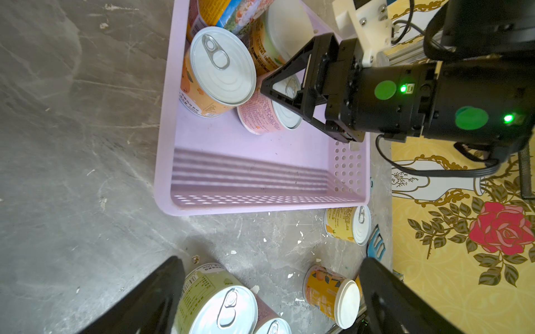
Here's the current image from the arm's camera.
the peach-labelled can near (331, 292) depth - 303mm
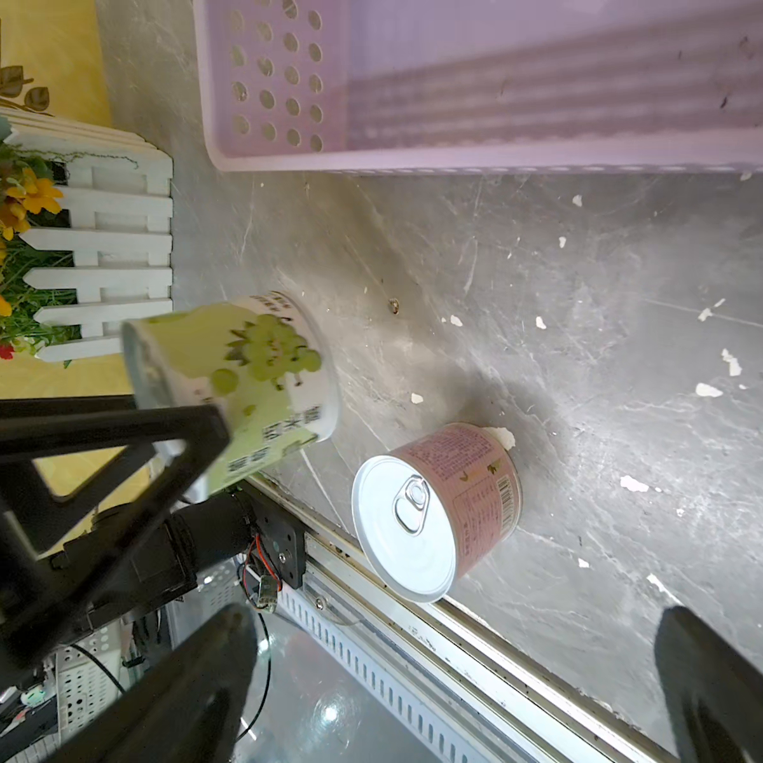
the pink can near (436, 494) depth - 207mm
